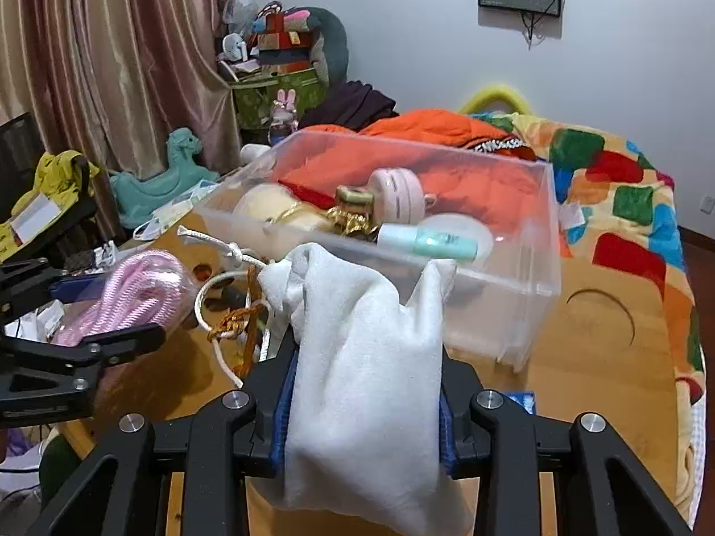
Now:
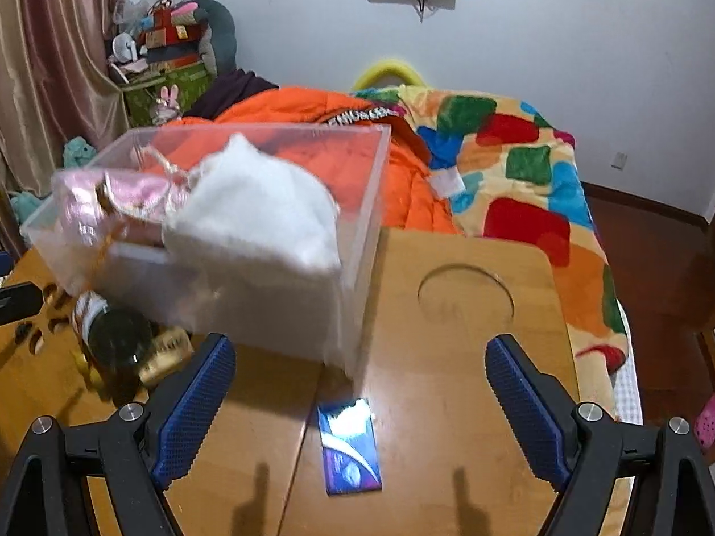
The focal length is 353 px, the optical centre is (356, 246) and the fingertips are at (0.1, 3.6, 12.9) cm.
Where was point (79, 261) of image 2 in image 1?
[252, 247]
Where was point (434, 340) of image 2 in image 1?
[577, 348]
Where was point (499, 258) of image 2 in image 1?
[624, 287]
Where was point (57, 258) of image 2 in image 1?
[229, 242]
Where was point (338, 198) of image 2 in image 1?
[492, 218]
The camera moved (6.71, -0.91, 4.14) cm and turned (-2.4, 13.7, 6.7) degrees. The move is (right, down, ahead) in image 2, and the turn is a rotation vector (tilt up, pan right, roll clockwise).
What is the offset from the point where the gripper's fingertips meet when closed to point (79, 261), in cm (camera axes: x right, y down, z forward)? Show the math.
Same point in image 1: (252, 247)
Lens distortion: too large to triangulate
Depth ≈ 17.8 cm
Right of the camera ≈ -18.2 cm
Down from the camera ≈ 1.0 cm
Offset = (right, down, depth) - fingertips = (-18.2, 1.0, 17.8) - (0.1, 3.6, 12.9) = (-18.3, -2.6, 4.9) cm
If I closed now, would that point be between the fingertips? no
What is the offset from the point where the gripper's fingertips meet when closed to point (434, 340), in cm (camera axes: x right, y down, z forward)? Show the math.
Same point in image 1: (577, 348)
Lens distortion: too large to triangulate
Depth ≈ 21.0 cm
Right of the camera ≈ 4.8 cm
Down from the camera ≈ 5.9 cm
Offset = (right, down, depth) - fingertips = (4.8, 5.9, 21.0) - (0.1, 3.6, 12.9) = (4.7, 2.3, 8.1) cm
If I closed now, would that point be between the fingertips? no
